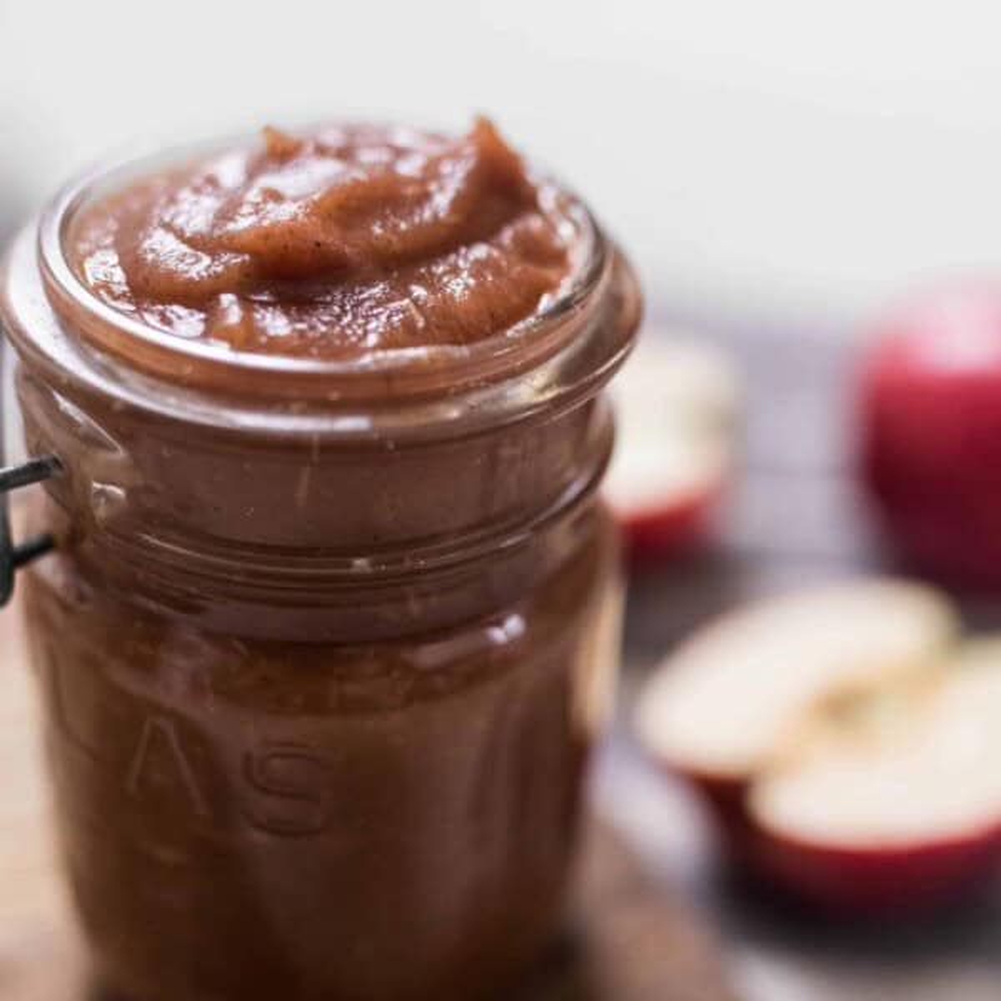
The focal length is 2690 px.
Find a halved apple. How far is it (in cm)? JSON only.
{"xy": [781, 678], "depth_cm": 44.8}
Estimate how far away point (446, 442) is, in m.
0.323
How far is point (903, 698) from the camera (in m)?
0.447
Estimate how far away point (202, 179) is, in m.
0.349
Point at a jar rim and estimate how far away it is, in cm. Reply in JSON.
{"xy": [302, 371], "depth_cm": 31.8}
